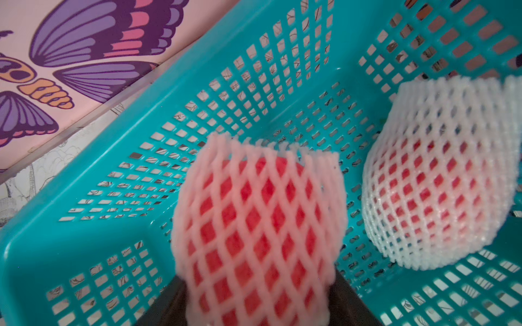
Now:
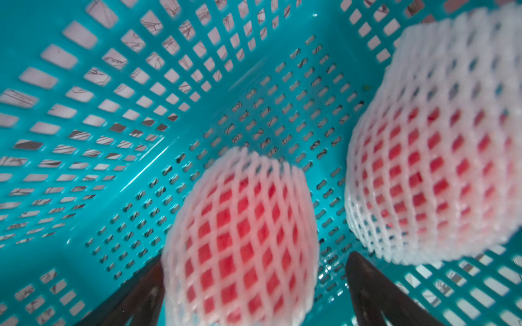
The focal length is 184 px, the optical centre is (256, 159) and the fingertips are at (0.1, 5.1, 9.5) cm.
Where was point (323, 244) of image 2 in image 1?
[345, 250]
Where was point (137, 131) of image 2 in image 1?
[194, 150]
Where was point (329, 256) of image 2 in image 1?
[350, 262]
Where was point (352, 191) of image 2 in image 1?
[366, 201]
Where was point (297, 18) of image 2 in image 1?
[325, 71]
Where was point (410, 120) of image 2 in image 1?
[415, 148]
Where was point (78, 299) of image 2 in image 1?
[154, 266]
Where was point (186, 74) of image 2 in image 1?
[230, 112]
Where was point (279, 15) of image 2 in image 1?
[311, 70]
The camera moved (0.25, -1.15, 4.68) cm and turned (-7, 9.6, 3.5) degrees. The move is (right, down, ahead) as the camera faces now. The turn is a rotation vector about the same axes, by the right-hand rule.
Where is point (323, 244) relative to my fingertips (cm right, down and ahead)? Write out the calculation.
Match in image 1: (345, 250)
Lens distortion: small
With the camera's turn undone = (345, 250) rotated by (7, -9.6, -3.5) degrees = (310, 215)
Parallax in y = 215 − 244 = -29 px
Pixels from centre = 215 − 159 = 56 px
Depth = (focal length × move down − pixels from centre × move ahead) ÷ parallax = (184 × (-1.15) − 56 × 4.68) ÷ (-29) = (-211.6 − 262.08) ÷ (-29) = -473.68 ÷ (-29) = 16.3 cm
Right of the camera ≈ 6.0 cm
Down from the camera ≈ 7.0 cm
From the fingertips = (right, down, depth) − fingertips = (6.0, 7.0, 16.3) − (0.1, 5.1, 9.5) = (5.9, 1.9, 6.8) cm
Between the fingers? no
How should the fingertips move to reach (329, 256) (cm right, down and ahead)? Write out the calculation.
Match in image 1: (350, 262)
Lens distortion: small
With the camera's turn undone = (350, 262) rotated by (7, -9.6, -3.5) degrees = (315, 224)
Parallax in y = 224 − 256 = -32 px
Pixels from centre = 224 − 159 = 65 px
Depth = (focal length × move down − pixels from centre × move ahead) ÷ parallax = (184 × (-1.15) − 65 × 4.68) ÷ (-32) = (-211.6 − 304.2) ÷ (-32) = -515.8 ÷ (-32) = 16.1 cm
Right of the camera ≈ 6.5 cm
Down from the camera ≈ 7.9 cm
From the fingertips = (right, down, depth) − fingertips = (6.5, 7.9, 16.1) − (0.1, 5.1, 9.5) = (6.4, 2.8, 6.6) cm
Between the fingers? no
